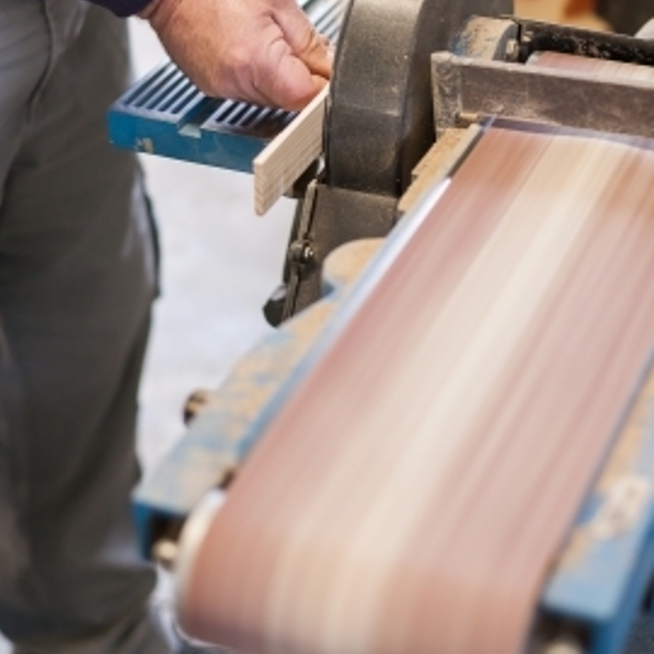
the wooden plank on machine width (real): 0.03 meters
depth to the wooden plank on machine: 1.70 meters
